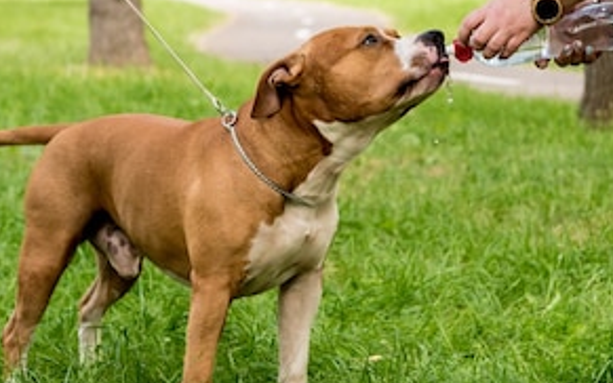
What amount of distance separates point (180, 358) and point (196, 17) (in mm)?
19832

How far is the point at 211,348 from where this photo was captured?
3477 mm

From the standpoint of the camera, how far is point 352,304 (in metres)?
4.46

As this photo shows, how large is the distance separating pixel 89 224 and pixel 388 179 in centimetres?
298

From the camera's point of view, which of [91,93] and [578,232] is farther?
[91,93]

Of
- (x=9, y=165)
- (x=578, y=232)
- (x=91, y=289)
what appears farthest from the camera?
(x=9, y=165)

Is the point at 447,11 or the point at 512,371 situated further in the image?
the point at 447,11

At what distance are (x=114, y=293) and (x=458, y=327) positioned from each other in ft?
3.44

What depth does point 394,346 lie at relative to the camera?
395cm

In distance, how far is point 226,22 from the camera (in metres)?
23.0

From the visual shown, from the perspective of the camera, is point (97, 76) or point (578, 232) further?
point (97, 76)

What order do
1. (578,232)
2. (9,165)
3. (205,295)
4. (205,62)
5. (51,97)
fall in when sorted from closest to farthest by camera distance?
1. (205,295)
2. (578,232)
3. (9,165)
4. (51,97)
5. (205,62)

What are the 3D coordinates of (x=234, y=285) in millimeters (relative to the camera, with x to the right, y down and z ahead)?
(-187, 244, 3522)

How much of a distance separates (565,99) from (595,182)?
14.3ft

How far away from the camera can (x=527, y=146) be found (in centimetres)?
770

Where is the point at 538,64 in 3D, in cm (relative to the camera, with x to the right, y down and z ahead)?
(56, -31, 323)

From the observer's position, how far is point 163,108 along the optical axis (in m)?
9.03

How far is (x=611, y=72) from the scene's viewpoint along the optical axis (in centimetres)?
854

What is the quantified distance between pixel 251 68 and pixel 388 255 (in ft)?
27.0

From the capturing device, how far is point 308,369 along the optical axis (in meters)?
3.82

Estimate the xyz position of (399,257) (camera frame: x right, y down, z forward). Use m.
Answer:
(0.34, 0.25, 4.99)

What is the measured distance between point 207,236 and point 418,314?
3.53ft

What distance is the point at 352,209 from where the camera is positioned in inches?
234
